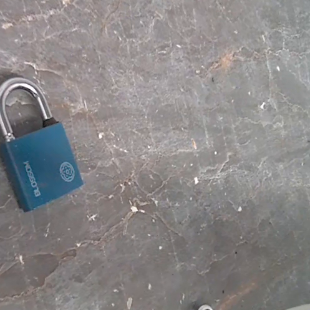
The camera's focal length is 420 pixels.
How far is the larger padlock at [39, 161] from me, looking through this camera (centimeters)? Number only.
20.8
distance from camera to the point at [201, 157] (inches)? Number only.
12.7
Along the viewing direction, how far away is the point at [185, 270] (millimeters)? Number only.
290
